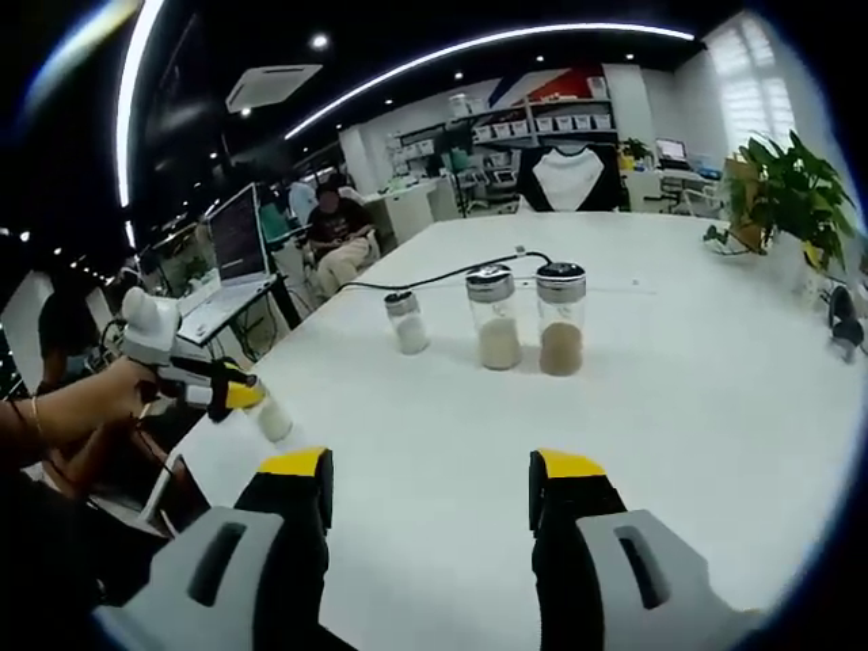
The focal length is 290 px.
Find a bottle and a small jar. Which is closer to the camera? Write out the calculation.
Bottle: pixel (402, 305), depth ≈ 38.9 cm
Small jar: pixel (490, 284), depth ≈ 29.5 cm
Compare the depths: 29.5 < 38.9
Closer: small jar
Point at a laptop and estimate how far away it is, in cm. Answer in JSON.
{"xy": [233, 224], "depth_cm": 61.1}
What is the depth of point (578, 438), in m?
0.237
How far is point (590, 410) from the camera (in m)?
0.258
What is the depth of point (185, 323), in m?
0.600
